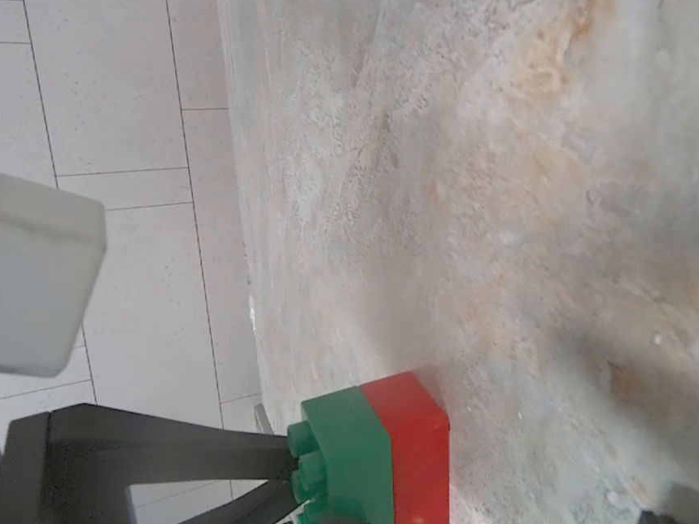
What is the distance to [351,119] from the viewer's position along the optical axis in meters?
0.224

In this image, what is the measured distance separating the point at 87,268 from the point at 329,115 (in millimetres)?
135

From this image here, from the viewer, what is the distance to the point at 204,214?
0.726m

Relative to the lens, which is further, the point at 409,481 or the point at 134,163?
the point at 134,163

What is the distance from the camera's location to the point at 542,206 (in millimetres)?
108

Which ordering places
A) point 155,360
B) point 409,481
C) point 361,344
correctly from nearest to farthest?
point 409,481, point 361,344, point 155,360

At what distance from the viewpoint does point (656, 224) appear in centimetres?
7.8

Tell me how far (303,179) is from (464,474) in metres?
0.200

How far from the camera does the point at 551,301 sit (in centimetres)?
11.0

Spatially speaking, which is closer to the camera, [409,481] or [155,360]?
[409,481]

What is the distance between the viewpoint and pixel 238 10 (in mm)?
468

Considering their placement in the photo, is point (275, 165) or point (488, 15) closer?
point (488, 15)

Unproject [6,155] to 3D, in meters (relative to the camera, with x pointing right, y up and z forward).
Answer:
(-0.334, 0.107, 0.668)

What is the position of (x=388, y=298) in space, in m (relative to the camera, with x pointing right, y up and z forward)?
(0.017, -0.013, 0.211)

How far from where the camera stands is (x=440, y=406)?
178 mm

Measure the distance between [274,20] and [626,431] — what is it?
308 millimetres

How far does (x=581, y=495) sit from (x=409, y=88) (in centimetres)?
11.5

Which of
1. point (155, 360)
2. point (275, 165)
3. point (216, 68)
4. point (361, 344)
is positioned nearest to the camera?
point (361, 344)

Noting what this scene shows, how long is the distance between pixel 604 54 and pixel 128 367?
2.428 feet

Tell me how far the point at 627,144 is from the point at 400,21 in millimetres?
101

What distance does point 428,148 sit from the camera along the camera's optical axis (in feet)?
0.523

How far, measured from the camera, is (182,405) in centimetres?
77.5

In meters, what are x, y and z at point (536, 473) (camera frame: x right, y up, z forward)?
(0.045, -0.047, 0.126)
